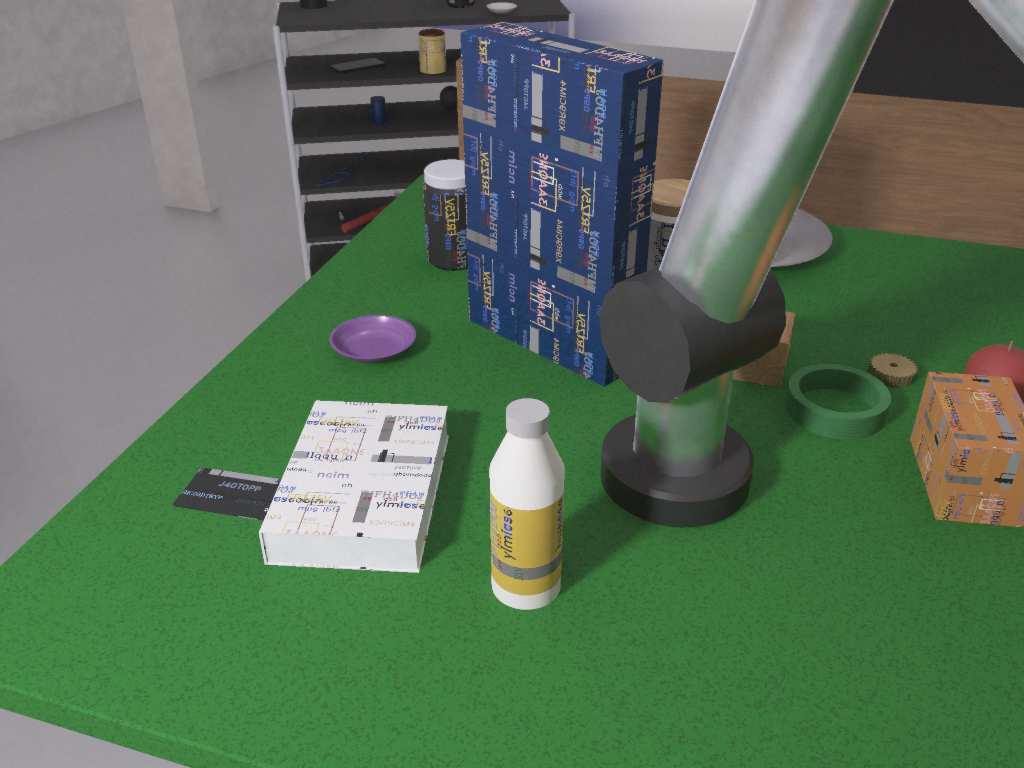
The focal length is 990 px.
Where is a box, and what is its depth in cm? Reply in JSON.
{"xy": [971, 448], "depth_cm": 79.1}
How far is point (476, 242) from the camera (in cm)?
105.3
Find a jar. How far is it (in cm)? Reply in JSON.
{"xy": [445, 214], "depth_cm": 117.4}
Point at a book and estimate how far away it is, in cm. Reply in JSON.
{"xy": [358, 488], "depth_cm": 81.6}
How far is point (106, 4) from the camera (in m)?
4.351
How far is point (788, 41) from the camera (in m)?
0.585
